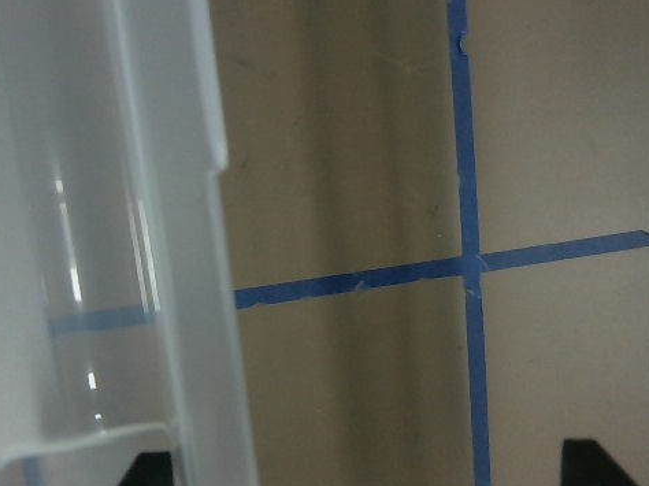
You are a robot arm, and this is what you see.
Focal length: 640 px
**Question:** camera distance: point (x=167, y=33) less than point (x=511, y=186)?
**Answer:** yes

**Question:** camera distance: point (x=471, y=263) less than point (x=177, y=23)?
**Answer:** no

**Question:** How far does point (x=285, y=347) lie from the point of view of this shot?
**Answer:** It's 330 mm away.

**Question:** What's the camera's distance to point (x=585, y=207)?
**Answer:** About 349 mm.

